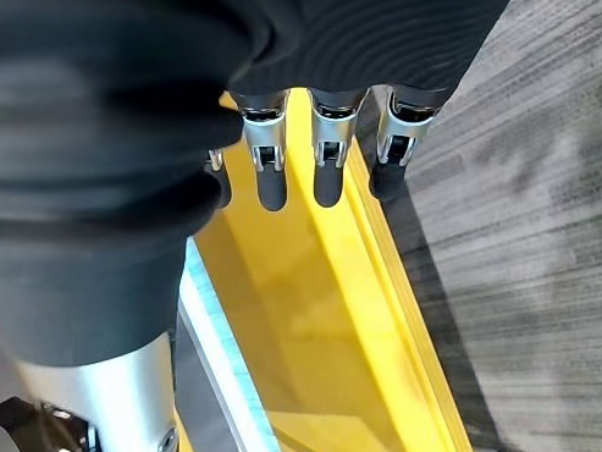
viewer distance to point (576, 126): 541 mm
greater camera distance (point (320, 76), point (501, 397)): point (501, 397)
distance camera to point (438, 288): 723 mm
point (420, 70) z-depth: 90 mm
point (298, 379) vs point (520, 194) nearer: point (520, 194)
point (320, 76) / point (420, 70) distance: 23 mm
